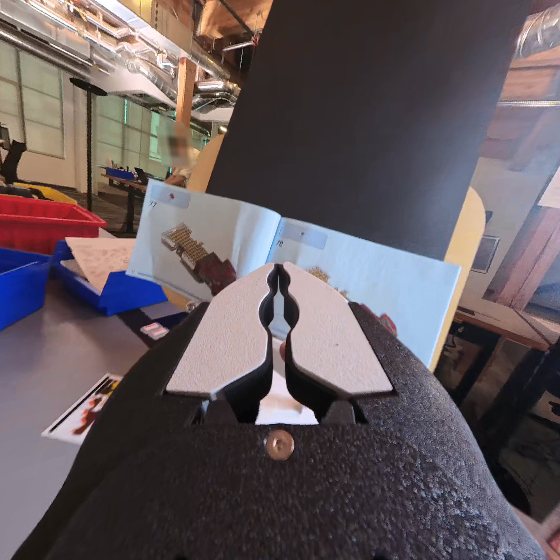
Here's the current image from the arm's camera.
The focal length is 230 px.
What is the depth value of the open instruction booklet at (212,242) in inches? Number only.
10.9
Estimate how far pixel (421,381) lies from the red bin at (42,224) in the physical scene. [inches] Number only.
32.0
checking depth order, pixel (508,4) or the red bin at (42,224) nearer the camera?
pixel (508,4)
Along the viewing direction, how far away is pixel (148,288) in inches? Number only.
20.9
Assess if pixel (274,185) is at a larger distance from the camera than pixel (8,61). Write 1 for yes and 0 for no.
0
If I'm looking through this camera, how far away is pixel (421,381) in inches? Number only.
2.6
